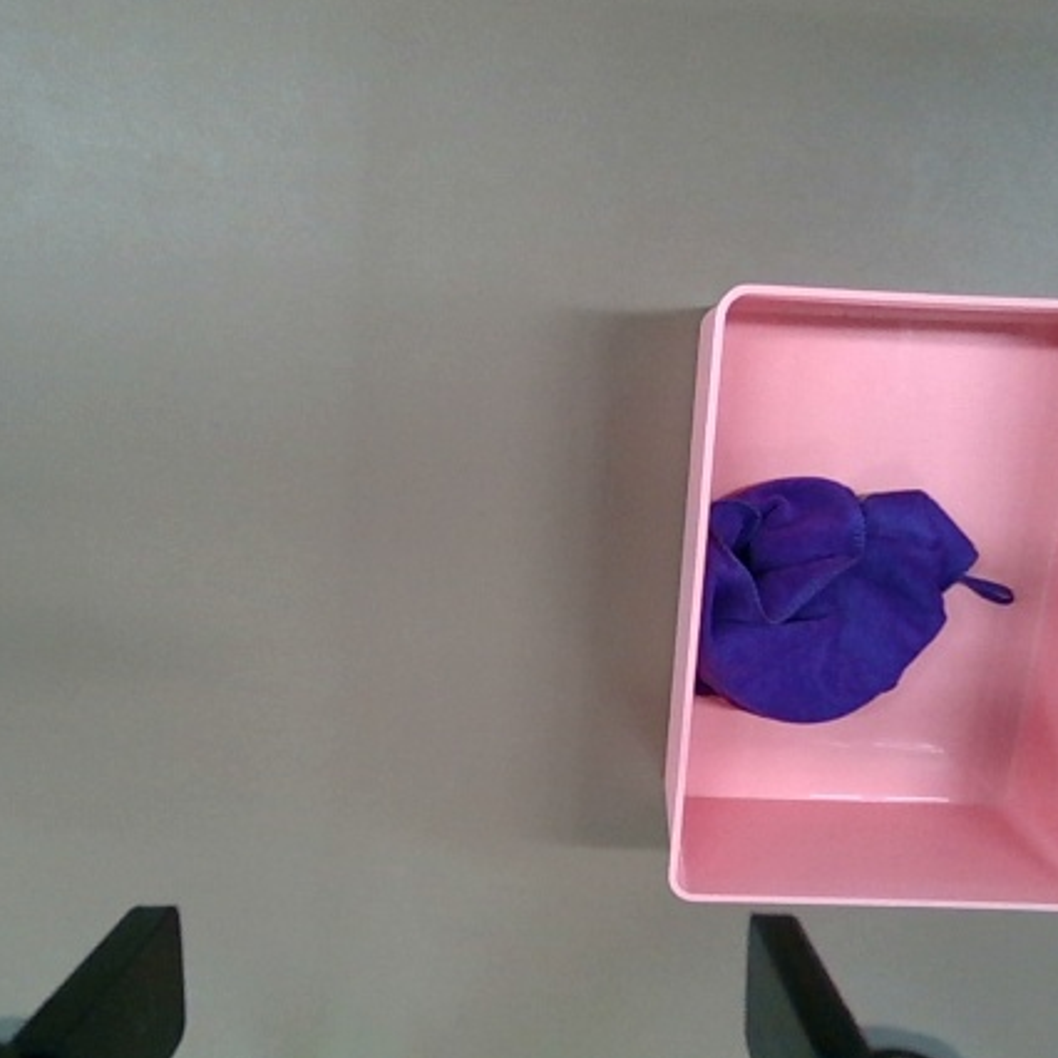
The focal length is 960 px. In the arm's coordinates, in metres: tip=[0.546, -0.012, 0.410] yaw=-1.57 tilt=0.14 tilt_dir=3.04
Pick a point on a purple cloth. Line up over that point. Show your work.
Purple cloth: at (825, 579)
Spot straight below the gripper: (521, 508)
Offset right in the image ≈ 0.165 m
Offset up in the image ≈ -0.032 m
Image right, in the arm's axes = (cos(yaw), sin(yaw)) = (cos(-1.57), sin(-1.57)) = (0.001, -1.000)
Image up, in the arm's axes = (-sin(yaw), cos(yaw)) = (1.000, 0.001)
Move = offset right × image right + offset up × image up = 0.165 × (0.001, -1.000) + (-0.032) × (1.000, 0.001) = (-0.032, -0.165) m
Target = tip + move = (0.546, -0.012) + (-0.032, -0.165) = (0.514, -0.177) m
Distance to move = √((-0.032)² + (-0.165)²) = 0.168 m
Lined up to begin with (within 0.02 m)? 0.168 ≥ 0.02, so no
